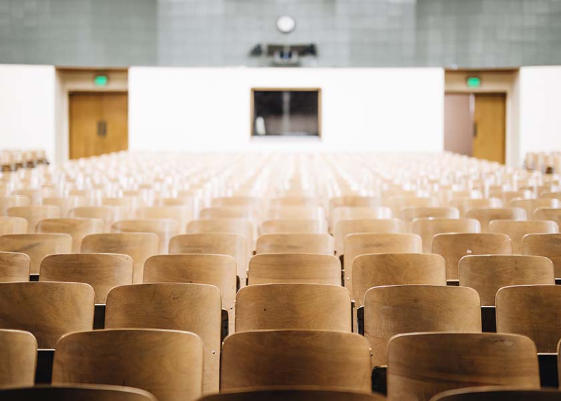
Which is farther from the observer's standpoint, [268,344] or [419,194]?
[419,194]

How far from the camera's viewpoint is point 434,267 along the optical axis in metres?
3.25

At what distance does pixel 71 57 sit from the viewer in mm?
18594

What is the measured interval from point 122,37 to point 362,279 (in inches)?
669

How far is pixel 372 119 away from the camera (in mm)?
18953

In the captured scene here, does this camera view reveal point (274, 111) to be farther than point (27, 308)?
Yes

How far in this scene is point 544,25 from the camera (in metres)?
18.2

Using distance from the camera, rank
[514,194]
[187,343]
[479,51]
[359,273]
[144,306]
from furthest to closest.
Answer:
[479,51] > [514,194] > [359,273] > [144,306] > [187,343]

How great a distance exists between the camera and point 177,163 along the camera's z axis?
39.8 feet

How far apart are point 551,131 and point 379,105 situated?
194 inches

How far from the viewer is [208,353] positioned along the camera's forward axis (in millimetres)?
2623

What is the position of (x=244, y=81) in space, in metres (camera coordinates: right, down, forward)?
(-1.01, -3.35, 18.69)

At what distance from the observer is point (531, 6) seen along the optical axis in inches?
721

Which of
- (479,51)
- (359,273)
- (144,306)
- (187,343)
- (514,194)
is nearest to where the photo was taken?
(187,343)

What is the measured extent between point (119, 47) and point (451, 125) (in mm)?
10942

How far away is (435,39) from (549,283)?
1644cm

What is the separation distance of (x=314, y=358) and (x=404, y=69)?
689 inches

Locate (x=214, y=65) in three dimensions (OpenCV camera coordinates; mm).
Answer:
(-1851, -3806, 18594)

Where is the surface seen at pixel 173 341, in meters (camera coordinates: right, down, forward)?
(-0.32, 0.42, 1.99)

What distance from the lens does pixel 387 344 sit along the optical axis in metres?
2.58

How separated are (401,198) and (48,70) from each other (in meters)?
15.2

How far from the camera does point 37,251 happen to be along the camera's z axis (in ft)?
13.0

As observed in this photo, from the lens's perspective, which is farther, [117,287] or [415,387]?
[117,287]
